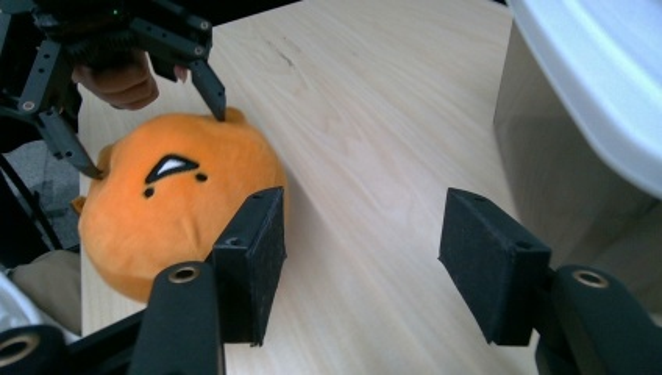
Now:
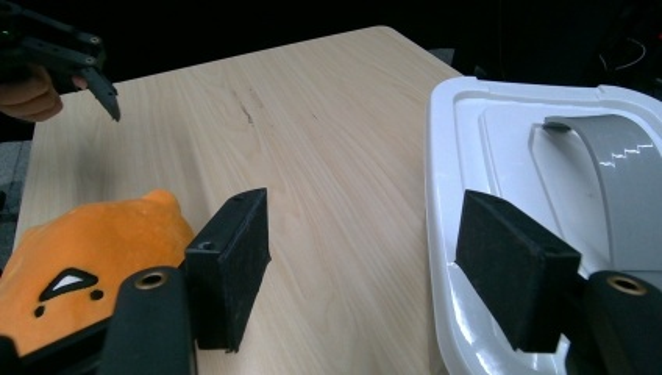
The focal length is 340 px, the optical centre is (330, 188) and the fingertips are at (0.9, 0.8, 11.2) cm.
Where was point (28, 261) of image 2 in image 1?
[125, 155]
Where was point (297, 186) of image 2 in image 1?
[352, 114]
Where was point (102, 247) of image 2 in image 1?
[196, 139]
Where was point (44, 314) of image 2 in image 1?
[154, 195]
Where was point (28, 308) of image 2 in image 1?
[137, 191]
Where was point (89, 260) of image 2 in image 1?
[187, 147]
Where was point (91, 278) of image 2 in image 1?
[192, 163]
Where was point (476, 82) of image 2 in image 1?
out of view
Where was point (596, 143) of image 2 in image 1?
out of view
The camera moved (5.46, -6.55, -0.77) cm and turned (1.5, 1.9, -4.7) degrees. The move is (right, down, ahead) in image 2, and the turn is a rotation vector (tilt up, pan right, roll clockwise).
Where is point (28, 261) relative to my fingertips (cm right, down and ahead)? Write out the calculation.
Match in image 1: (125, 155)
Lens distortion: small
Without the rotation = (125, 155) rotated by (-1.5, -1.9, 4.7) degrees = (113, 146)
Parallax in y = 146 - 261 = -115 px
Pixels from centre = 146 - 188 = -42 px
Depth = (focal length * move down - pixels from centre * move ahead) / parallax = (340 * (-6.55) - (-42) * (-0.77)) / (-115) = (-2227 - 32.34) / (-115) = -2259.34 / (-115) = 19.6 cm
Right of the camera = (x - centre x) * depth / focal length = (28 - 330) * 19.6 / 340 = -17.4 cm
Down from the camera = (y - centre y) * depth / focal length = (261 - 188) * 19.6 / 340 = 4.2 cm
From the fingertips = (right, down, depth) - fingertips = (-17.4, 4.2, 19.6) - (0.9, 0.8, 11.2) = (-18.3, 3.4, 8.4) cm
Between the fingers? no
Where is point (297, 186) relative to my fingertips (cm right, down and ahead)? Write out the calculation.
Match in image 1: (352, 114)
Lens distortion: small
Without the rotation = (352, 114) rotated by (-1.5, -1.9, 4.7) degrees = (346, 125)
Parallax in y = 125 - 186 = -61 px
Pixels from centre = 125 - 188 = -63 px
Depth = (focal length * move down - pixels from centre * move ahead) / parallax = (340 * (-6.55) - (-63) * (-0.77)) / (-61) = (-2227 - 48.51) / (-61) = -2275.51 / (-61) = 37.3 cm
Right of the camera = (x - centre x) * depth / focal length = (297 - 330) * 37.3 / 340 = -3.6 cm
Down from the camera = (y - centre y) * depth / focal length = (186 - 188) * 37.3 / 340 = -0.2 cm
From the fingertips = (right, down, depth) - fingertips = (-3.6, -0.2, 37.3) - (0.9, 0.8, 11.2) = (-4.5, -1.0, 26.1) cm
Between the fingers? no
